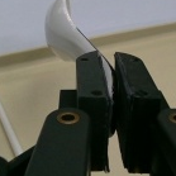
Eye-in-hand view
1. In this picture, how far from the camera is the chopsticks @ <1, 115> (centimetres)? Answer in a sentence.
The distance from the camera to the chopsticks @ <1, 115> is 18.2 centimetres.
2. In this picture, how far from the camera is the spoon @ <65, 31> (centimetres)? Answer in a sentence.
The distance from the camera to the spoon @ <65, 31> is 15.7 centimetres.
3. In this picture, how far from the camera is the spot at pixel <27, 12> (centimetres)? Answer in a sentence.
The distance from the camera to the spot at pixel <27, 12> is 27.0 centimetres.
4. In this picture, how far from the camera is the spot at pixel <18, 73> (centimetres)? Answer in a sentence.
The distance from the camera to the spot at pixel <18, 73> is 21.0 centimetres.
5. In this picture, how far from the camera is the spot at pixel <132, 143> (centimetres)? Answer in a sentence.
The distance from the camera to the spot at pixel <132, 143> is 8.3 centimetres.
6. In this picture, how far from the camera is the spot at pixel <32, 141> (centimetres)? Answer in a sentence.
The distance from the camera to the spot at pixel <32, 141> is 17.9 centimetres.
